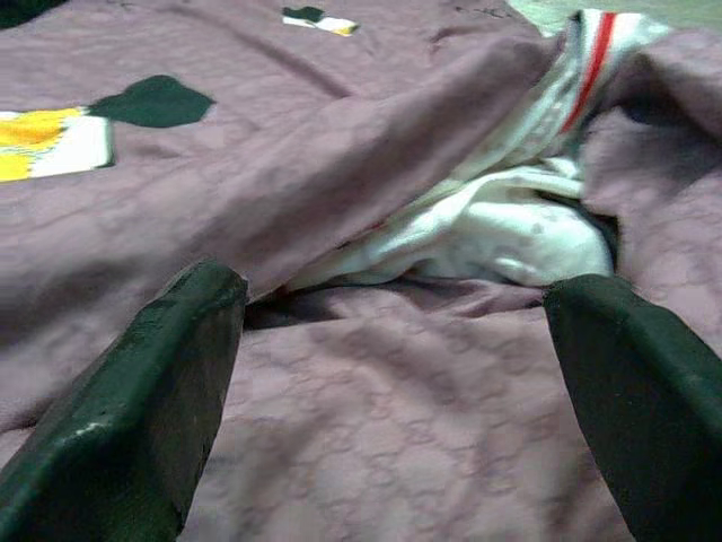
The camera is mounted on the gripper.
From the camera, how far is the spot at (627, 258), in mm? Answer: 185 millimetres.
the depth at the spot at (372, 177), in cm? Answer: 17.4 centimetres.
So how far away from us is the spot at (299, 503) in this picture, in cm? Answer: 12.1 centimetres.
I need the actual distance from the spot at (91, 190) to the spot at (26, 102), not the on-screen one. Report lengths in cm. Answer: 26.7 centimetres.
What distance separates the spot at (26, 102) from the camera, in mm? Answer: 353 millimetres.
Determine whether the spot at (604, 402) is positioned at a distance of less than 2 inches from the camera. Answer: No.
